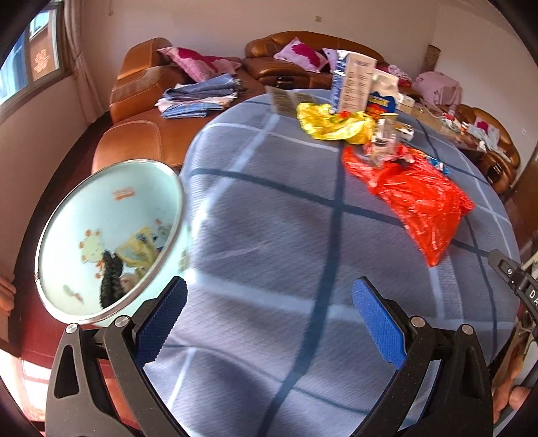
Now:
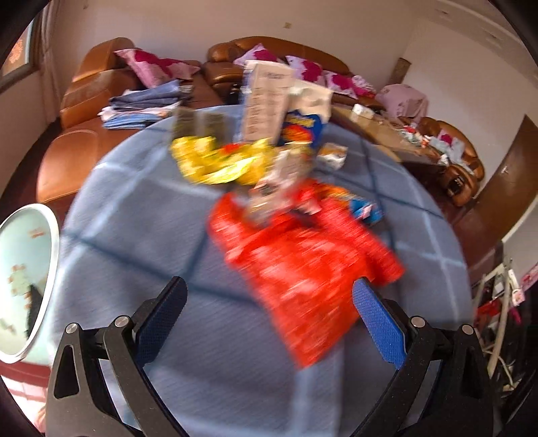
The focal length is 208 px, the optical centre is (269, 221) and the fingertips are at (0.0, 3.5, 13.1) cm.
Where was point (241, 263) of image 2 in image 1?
[377, 191]
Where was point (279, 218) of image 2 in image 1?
[391, 163]
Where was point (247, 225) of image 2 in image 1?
[372, 166]
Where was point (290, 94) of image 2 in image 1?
[372, 79]
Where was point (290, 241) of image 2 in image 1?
[406, 176]
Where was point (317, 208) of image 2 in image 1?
[412, 159]
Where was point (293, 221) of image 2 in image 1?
[401, 166]
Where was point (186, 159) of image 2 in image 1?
[309, 120]
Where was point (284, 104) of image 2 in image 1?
[369, 87]
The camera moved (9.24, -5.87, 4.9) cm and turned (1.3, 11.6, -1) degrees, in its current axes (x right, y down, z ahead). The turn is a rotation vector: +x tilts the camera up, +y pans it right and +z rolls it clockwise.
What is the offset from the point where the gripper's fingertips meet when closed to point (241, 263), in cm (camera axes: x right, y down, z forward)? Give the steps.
Match in image 1: (377, 191)
Lens distortion: too large to triangulate
Depth by eye ≈ 15.7 cm
Right of the camera = (x - centre x) * depth / focal length = (241 - 269) * 15.7 / 208 = -2.1 cm
Down from the camera = (y - centre y) * depth / focal length = (263 - 221) * 15.7 / 208 = 3.2 cm
Offset = (right, down, depth) - fingertips = (-2.1, 3.2, 15.7) - (0.0, 3.5, 13.1) = (-2.1, -0.3, 2.6) cm
Would the fingertips close on that exact spot? no
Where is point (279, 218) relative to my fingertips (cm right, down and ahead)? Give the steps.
Match in image 1: (391, 163)
Lens distortion: too large to triangulate
Depth by eye ≈ 18.5 cm
Right of the camera = (x - centre x) * depth / focal length = (279 - 269) * 18.5 / 208 = 0.9 cm
Down from the camera = (y - centre y) * depth / focal length = (218 - 221) * 18.5 / 208 = -0.3 cm
Offset = (right, down, depth) - fingertips = (0.9, -0.3, 18.5) - (0.0, 3.5, 13.1) = (0.9, -3.8, 5.4) cm
Would the fingertips close on that exact spot? no
